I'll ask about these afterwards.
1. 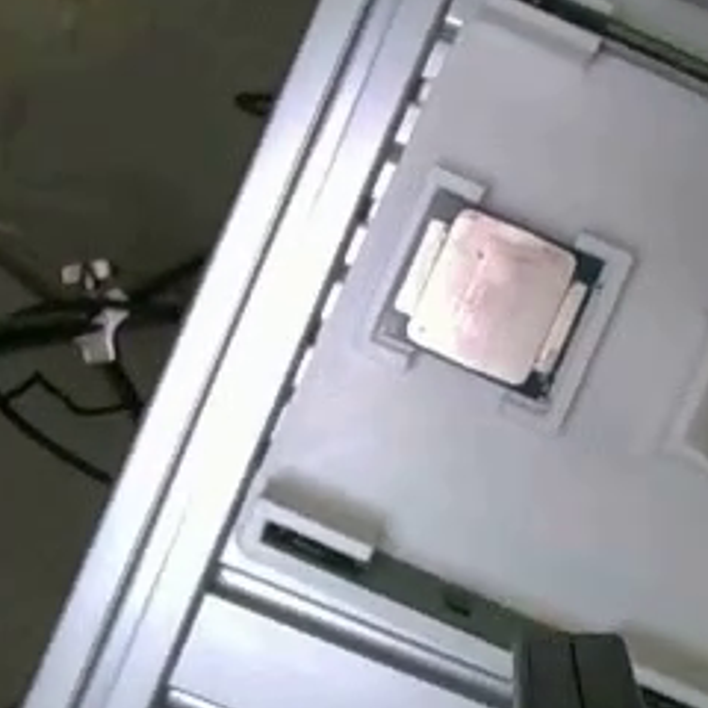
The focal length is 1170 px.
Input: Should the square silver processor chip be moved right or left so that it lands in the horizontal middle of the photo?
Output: left
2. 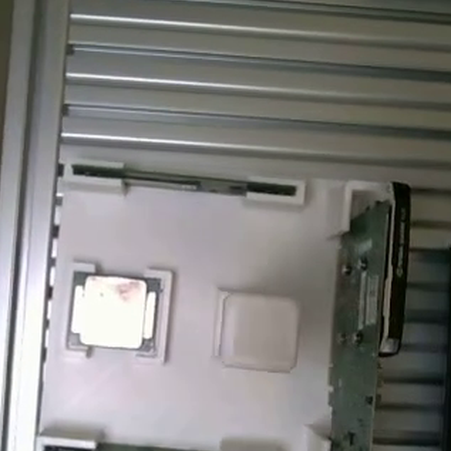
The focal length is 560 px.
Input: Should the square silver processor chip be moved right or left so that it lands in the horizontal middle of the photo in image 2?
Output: right
